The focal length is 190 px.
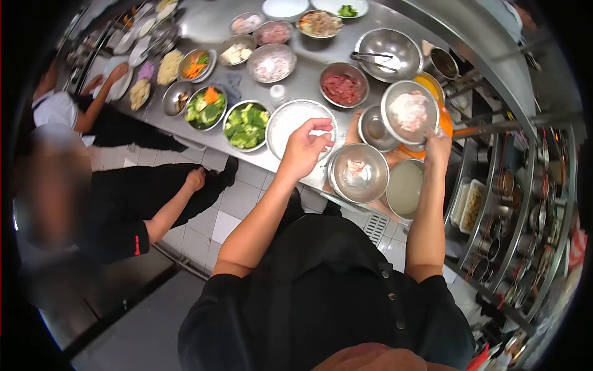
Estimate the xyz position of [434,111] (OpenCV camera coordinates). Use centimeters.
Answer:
(32.6, -19.0, 36.3)

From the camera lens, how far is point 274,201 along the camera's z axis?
1.142 feet

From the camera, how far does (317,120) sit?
35.8 cm

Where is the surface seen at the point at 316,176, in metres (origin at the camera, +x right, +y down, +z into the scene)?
(0.043, -0.038, 0.654)

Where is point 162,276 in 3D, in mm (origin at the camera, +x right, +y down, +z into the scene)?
(-1250, 780, 1185)

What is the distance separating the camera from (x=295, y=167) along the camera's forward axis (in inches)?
13.12

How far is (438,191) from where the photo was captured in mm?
352

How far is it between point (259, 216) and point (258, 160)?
1.149 feet

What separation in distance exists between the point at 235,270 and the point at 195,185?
20.79 inches

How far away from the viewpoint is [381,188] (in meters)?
0.555

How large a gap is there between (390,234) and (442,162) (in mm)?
1566

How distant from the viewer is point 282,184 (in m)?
0.341

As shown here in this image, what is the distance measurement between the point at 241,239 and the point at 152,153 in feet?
6.843

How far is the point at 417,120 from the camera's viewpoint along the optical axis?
1.339ft

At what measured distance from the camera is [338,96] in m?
0.606

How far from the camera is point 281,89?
454 mm
